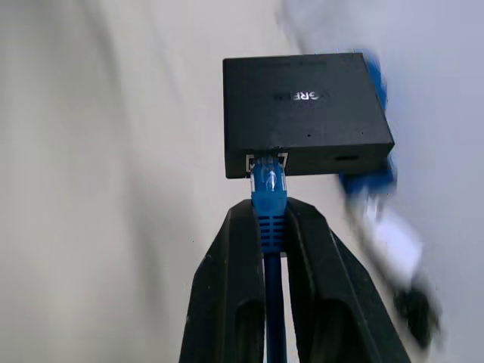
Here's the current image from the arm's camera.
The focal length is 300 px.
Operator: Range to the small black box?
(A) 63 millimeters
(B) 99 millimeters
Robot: B
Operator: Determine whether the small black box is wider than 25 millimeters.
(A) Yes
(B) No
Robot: A
